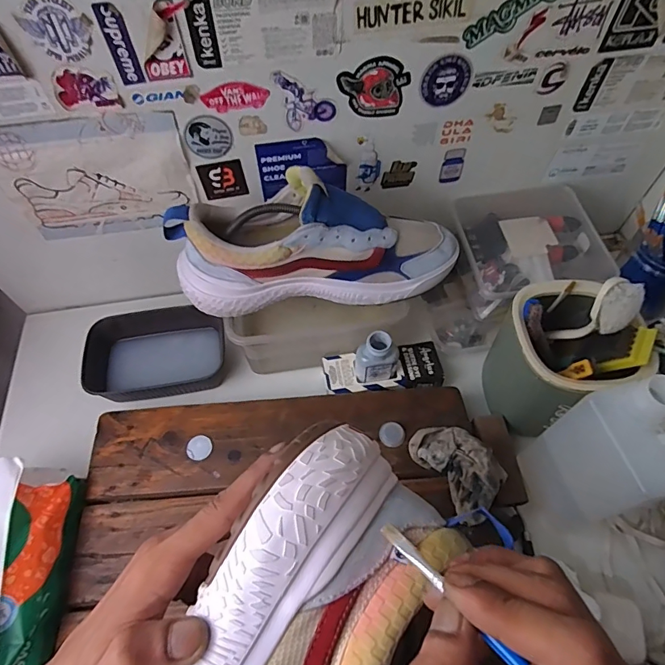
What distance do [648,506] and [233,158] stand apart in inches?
23.00

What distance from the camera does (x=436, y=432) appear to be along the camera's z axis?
1.564 feet

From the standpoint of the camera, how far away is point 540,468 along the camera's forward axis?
1.500 feet

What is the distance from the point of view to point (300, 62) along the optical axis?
42.1 cm

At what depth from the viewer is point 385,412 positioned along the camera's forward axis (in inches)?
19.76

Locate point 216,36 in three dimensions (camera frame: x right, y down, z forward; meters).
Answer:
(-0.099, -0.253, 0.390)

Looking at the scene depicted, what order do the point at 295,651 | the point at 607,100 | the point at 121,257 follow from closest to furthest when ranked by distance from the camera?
the point at 295,651, the point at 607,100, the point at 121,257

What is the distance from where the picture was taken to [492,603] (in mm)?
158

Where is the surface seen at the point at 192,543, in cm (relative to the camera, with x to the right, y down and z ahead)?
(-7.5, 11.3, 23.6)

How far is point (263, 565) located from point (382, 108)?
1.452ft

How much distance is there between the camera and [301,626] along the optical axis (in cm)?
19.6

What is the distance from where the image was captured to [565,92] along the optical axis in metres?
0.495

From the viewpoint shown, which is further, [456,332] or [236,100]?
[456,332]

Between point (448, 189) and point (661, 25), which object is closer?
point (661, 25)

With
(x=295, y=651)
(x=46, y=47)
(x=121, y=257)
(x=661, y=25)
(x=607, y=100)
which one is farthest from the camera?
(x=121, y=257)

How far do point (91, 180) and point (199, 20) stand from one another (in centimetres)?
20.5

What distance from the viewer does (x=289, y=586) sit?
196 millimetres

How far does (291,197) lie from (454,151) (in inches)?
8.25

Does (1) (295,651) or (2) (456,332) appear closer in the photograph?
(1) (295,651)

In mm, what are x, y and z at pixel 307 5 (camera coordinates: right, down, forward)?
(-21, -273, 384)

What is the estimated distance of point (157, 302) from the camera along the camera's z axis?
0.675m

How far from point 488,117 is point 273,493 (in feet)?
1.555

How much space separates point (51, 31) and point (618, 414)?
546 millimetres
